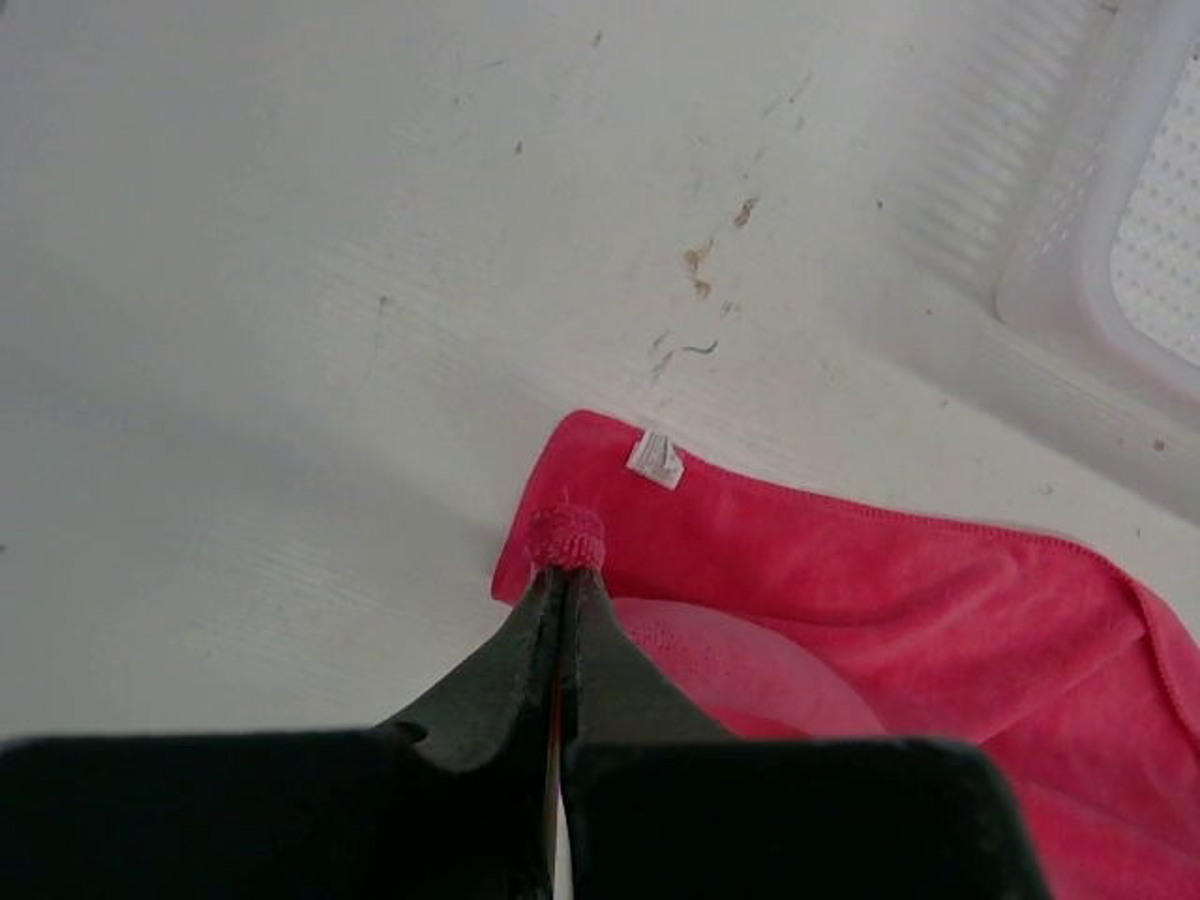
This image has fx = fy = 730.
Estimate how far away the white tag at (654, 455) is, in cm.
33.1
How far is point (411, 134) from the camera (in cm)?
31.4
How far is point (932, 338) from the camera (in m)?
0.358
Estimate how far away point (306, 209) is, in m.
0.308
